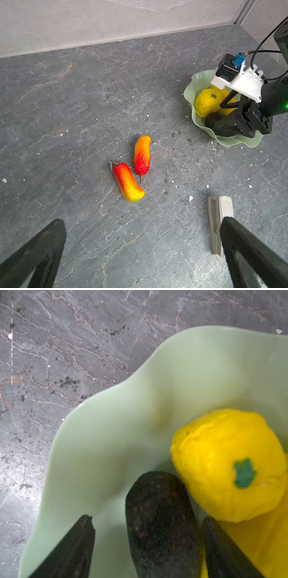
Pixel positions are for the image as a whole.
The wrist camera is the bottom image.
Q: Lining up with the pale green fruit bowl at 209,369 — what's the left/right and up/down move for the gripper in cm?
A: right 3.6, then up 6.2
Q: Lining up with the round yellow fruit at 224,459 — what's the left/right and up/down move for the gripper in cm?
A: right 3.9, then up 2.7
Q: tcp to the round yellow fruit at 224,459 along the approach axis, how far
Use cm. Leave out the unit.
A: 1.4
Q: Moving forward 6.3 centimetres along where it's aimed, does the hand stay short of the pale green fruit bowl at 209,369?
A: no
